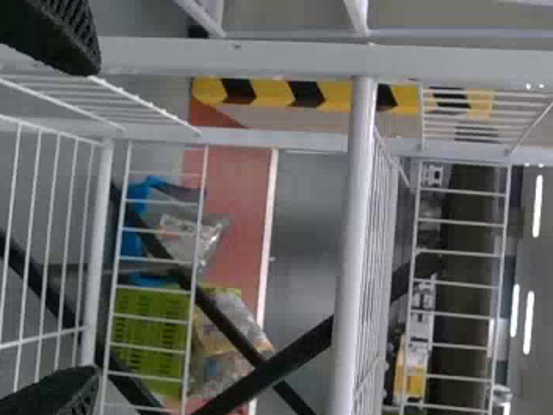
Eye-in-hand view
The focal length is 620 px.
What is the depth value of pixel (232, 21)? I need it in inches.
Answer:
65.6
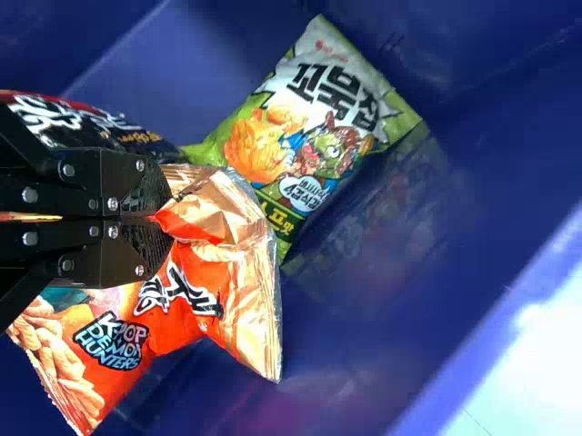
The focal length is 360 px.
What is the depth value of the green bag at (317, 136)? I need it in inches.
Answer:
14.0
